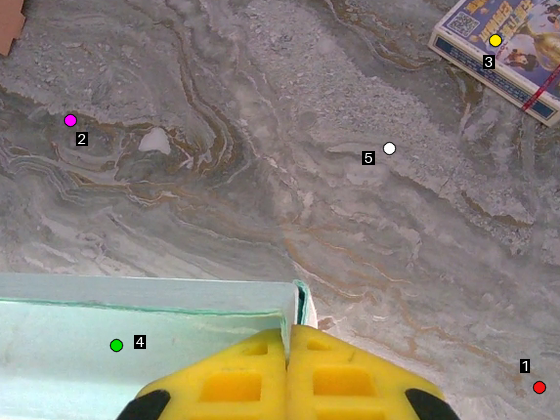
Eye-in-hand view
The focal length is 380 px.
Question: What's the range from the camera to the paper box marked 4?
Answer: 102 mm.

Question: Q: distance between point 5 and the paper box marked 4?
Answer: 180 mm.

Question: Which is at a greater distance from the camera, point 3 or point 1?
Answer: Point 3.

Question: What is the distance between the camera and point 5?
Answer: 226 mm.

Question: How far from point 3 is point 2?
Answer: 270 mm.

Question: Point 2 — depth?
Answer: 254 mm.

